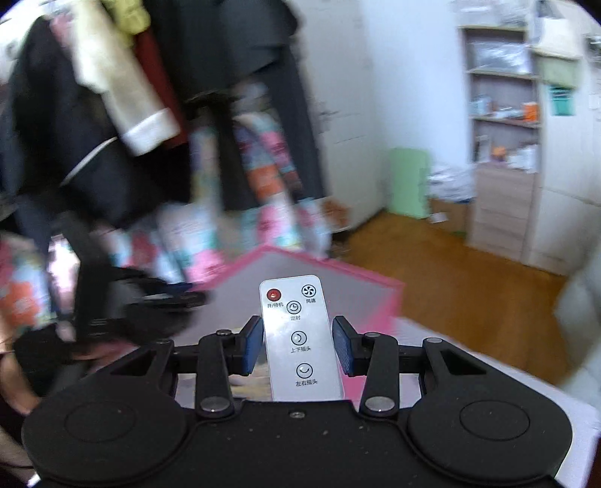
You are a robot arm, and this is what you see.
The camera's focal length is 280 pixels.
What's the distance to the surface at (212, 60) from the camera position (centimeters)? 72.0 centimeters
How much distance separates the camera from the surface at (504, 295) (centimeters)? 127.3 centimeters
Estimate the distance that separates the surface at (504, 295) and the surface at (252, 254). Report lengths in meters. 1.551 meters
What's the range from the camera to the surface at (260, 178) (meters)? 1.104 meters
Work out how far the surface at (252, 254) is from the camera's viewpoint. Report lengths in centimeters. 38.7 centimeters
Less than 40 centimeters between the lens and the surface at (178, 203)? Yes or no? no
